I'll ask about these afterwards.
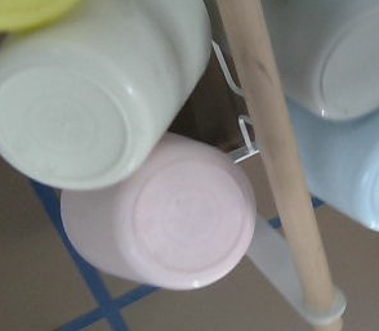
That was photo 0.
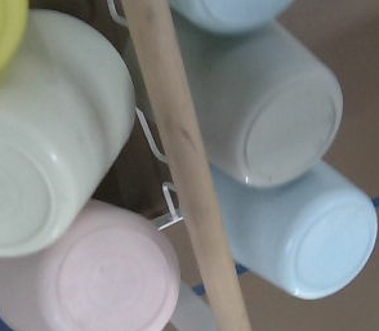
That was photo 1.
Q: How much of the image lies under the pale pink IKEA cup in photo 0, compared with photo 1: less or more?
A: More.
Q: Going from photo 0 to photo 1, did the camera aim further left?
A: No.
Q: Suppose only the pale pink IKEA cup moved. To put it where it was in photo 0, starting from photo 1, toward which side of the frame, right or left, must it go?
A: Right.
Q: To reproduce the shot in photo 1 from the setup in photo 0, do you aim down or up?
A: Up.
